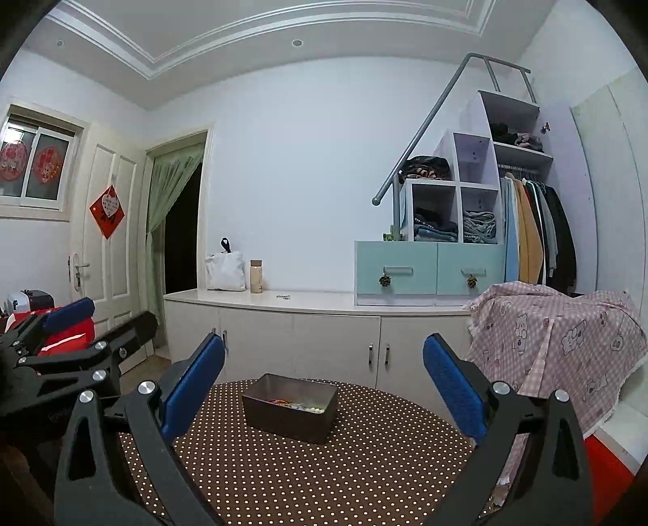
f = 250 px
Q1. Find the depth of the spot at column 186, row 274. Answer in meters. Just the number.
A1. 2.11

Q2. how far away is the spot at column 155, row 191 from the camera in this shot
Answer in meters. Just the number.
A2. 1.89

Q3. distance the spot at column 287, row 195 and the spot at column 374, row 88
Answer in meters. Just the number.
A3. 0.97

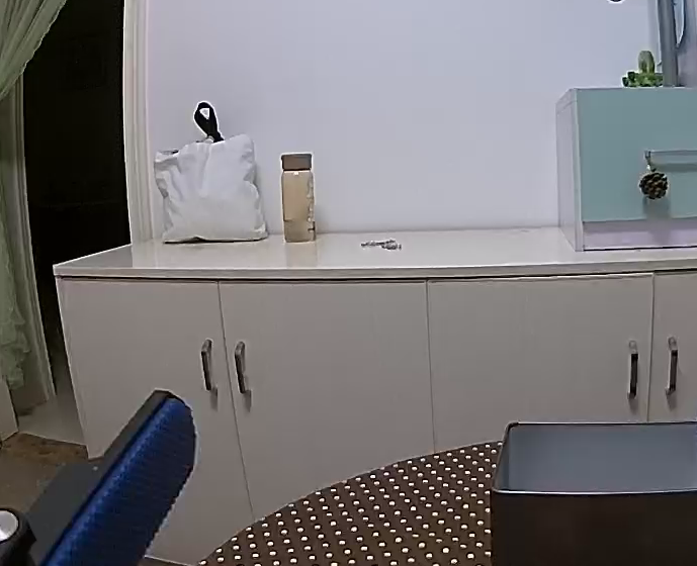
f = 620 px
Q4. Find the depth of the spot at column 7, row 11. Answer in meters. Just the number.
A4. 1.81

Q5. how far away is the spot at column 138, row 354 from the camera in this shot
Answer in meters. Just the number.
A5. 1.16

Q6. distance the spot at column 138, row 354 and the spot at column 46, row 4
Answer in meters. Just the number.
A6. 1.33

